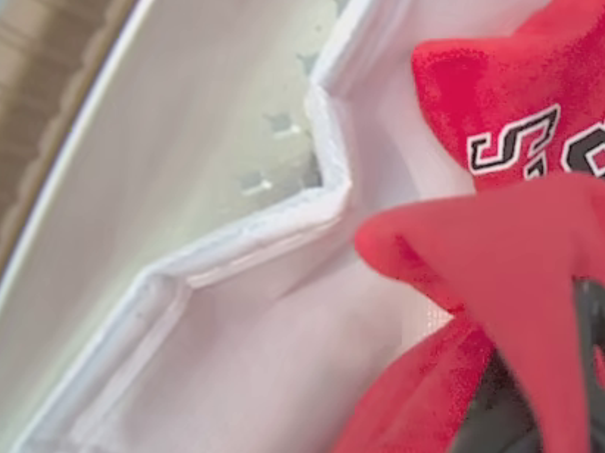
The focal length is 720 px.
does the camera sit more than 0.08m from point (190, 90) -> yes
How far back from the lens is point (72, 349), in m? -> 0.150m
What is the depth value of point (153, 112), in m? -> 0.151m
